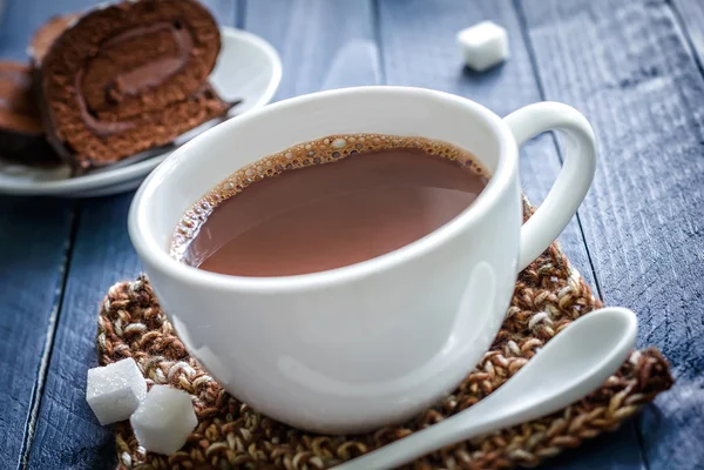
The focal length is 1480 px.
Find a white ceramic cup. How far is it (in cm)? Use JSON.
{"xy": [369, 302], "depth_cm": 34.9}
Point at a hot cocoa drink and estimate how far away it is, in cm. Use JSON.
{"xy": [326, 205], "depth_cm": 41.8}
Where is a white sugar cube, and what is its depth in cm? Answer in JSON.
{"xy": [164, 420], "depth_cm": 38.8}
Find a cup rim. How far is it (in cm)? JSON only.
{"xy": [325, 276], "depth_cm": 34.8}
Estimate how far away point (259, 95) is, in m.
0.584
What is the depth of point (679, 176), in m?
0.484
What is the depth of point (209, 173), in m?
0.418
